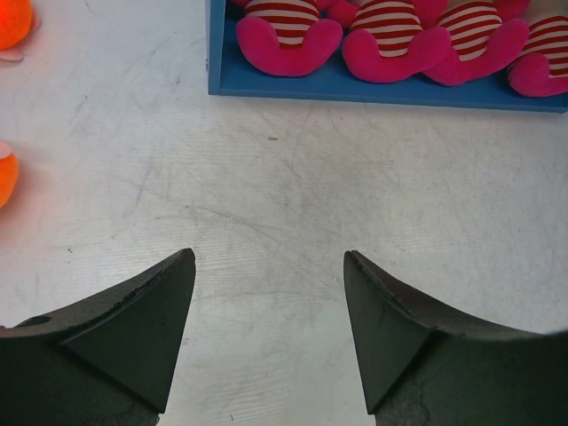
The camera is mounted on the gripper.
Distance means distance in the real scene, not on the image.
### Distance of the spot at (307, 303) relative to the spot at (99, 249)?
20.8 cm

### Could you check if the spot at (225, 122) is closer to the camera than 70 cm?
Yes

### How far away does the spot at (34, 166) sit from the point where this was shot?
33.3 cm

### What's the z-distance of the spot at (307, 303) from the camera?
35.6 cm

